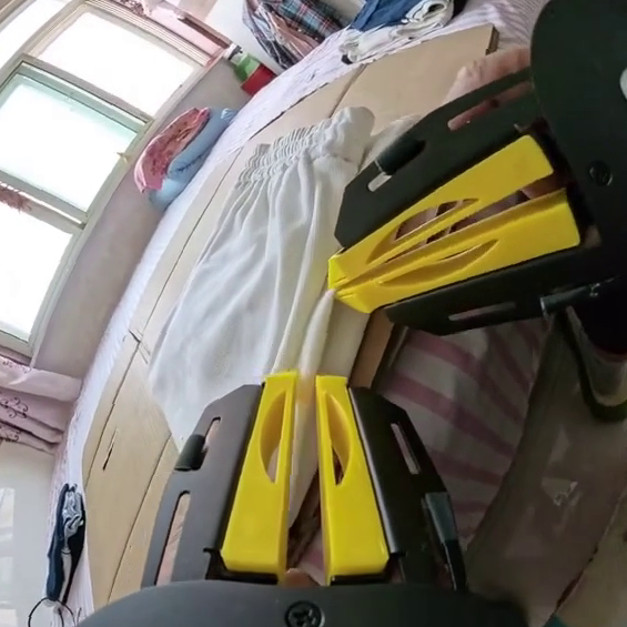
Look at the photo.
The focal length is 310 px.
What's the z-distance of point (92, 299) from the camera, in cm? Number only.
203.8
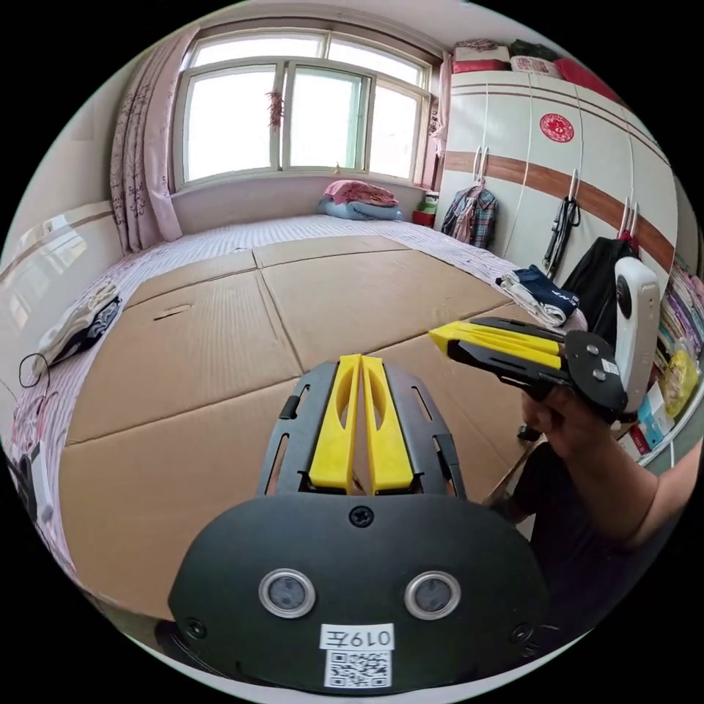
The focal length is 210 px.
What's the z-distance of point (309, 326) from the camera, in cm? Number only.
41.1
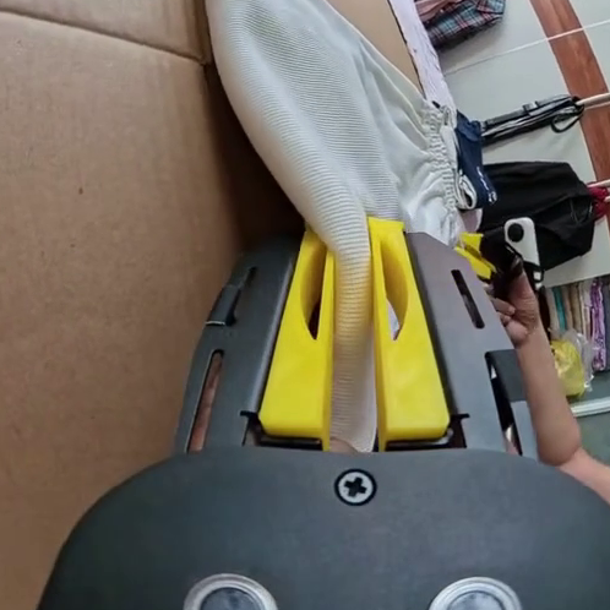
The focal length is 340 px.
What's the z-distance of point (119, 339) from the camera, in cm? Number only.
14.8
